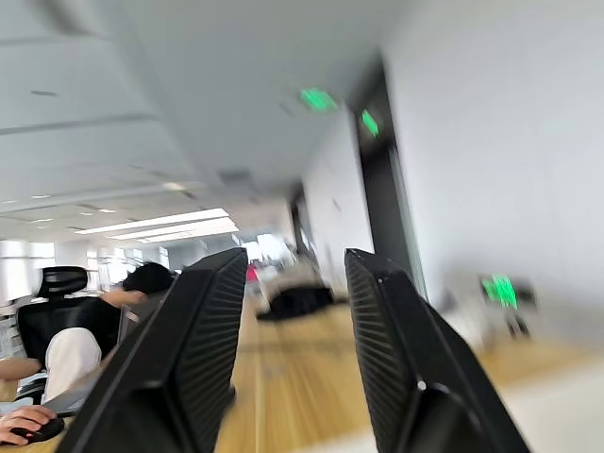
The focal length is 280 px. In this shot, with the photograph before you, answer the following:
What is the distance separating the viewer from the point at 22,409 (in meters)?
0.613

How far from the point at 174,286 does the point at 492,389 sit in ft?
0.234

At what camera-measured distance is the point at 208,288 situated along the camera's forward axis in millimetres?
68

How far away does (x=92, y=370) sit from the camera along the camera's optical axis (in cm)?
99.9

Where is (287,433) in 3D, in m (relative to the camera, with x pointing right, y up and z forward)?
(-0.028, -0.318, 0.476)

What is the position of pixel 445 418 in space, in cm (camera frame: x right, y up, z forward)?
(2.6, -3.2, 5.3)

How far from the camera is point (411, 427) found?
0.187ft

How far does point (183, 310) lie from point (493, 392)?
65mm

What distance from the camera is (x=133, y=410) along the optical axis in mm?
50

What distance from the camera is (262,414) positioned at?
547 millimetres

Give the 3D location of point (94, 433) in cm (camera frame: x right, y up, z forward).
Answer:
(-3.3, -3.0, 4.4)

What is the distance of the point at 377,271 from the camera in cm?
7.4

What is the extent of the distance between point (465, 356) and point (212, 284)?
0.190ft

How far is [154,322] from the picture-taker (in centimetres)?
6.1

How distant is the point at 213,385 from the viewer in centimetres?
6.7
